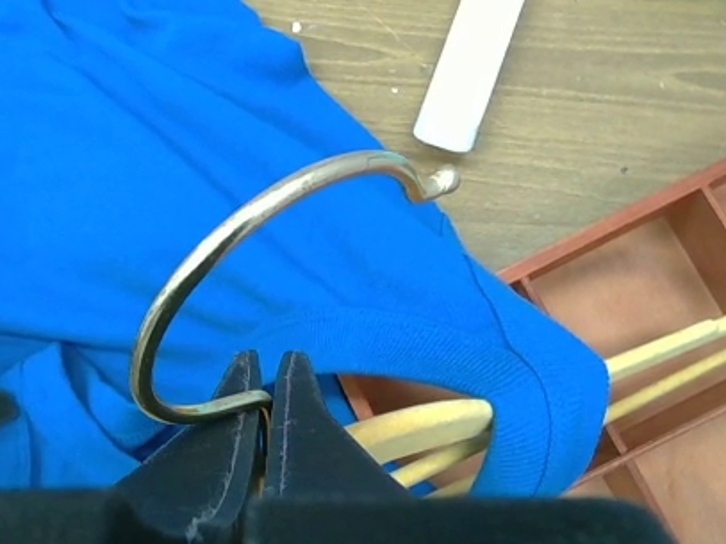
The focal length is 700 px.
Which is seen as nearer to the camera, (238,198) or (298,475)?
(298,475)

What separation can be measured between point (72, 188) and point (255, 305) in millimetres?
114

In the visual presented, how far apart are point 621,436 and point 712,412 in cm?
3.6

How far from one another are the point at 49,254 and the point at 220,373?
0.109 metres

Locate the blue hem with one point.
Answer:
(539, 402)

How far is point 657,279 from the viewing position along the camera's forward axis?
346mm

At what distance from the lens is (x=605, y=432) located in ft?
0.976

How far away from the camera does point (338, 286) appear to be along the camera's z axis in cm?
30.5

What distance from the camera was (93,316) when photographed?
1.088ft

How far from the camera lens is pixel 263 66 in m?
0.350

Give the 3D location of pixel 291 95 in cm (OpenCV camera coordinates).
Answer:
(-3.6, -8.8, 35.0)

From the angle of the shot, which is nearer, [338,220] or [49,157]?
[338,220]

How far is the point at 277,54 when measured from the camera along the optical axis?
1.146 feet

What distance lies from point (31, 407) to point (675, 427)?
11.12 inches

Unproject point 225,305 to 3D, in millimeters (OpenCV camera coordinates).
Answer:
(-63, 16, 318)

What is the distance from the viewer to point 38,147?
0.345 metres

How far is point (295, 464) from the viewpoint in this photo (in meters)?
0.086

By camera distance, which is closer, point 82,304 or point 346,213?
point 346,213
